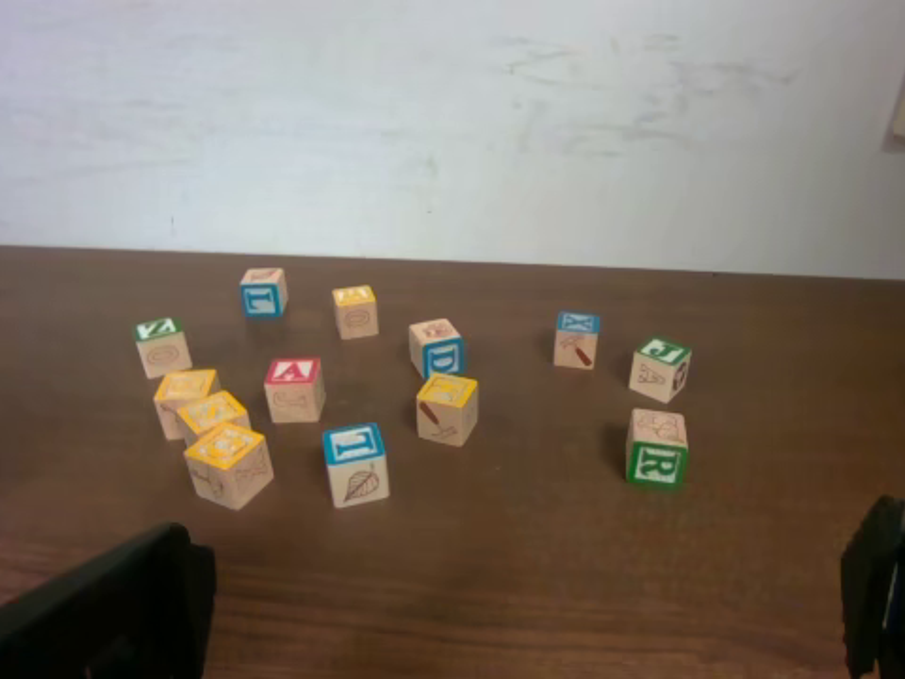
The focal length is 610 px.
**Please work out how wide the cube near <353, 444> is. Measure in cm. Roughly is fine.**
3 centimetres

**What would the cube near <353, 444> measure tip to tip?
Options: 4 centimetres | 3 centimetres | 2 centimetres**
4 centimetres

